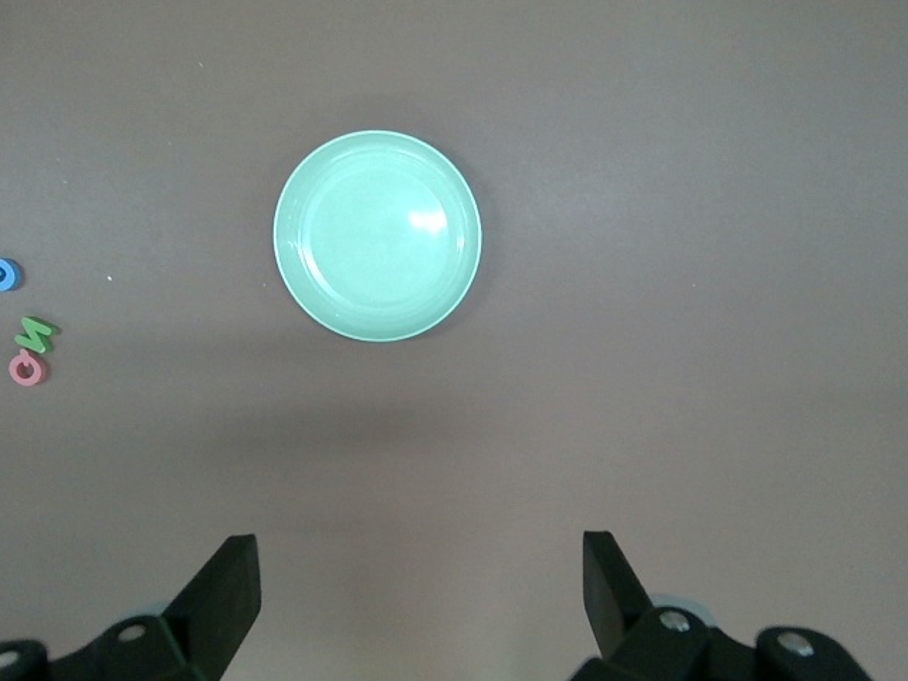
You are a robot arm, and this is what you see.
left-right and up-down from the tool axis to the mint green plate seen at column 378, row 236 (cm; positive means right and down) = -6.4, -12.0
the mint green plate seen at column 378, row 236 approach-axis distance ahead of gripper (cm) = 39.4
